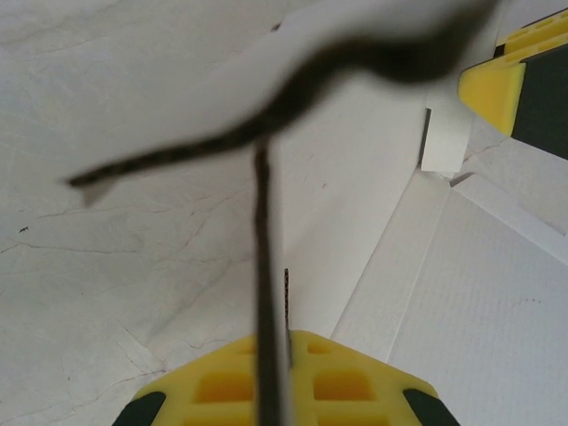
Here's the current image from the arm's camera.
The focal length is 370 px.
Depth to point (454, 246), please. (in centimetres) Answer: 24.7 centimetres
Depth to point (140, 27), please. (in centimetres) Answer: 22.8 centimetres
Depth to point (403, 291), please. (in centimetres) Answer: 23.0 centimetres
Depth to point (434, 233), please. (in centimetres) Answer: 24.6 centimetres
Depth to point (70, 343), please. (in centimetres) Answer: 18.9 centimetres
